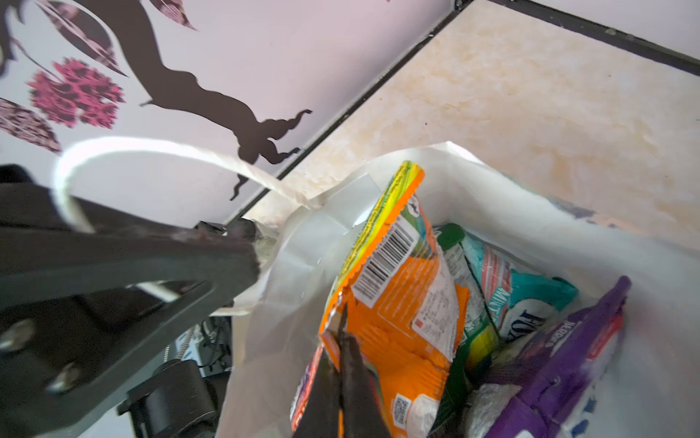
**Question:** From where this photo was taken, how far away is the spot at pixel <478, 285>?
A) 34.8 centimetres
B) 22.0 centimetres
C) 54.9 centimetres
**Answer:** B

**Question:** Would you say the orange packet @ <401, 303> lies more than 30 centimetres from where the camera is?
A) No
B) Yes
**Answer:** A

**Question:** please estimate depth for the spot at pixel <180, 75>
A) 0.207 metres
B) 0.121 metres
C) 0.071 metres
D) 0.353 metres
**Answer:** D

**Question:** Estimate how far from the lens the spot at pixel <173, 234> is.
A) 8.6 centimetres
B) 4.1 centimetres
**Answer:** A

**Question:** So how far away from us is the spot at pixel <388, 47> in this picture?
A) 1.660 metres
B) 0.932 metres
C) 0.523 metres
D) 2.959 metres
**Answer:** C

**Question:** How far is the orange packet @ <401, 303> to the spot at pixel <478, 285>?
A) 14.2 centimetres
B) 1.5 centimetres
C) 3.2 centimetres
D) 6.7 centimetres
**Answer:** A

